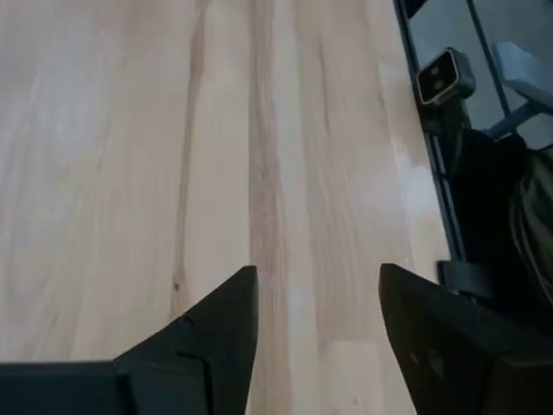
- Please report the distance between the lens and point <40, 36>.
- around 23.9cm
- Is it point <36, 330> or point <320, 273> that's closer to the camera?
- point <36, 330>
- Is it more than 50cm from the camera to point <39, 32>?
- no
- For this image, determine the depth of point <426, 319>.
- around 7.7cm
- distance camera point <210, 129>
- around 26.4cm
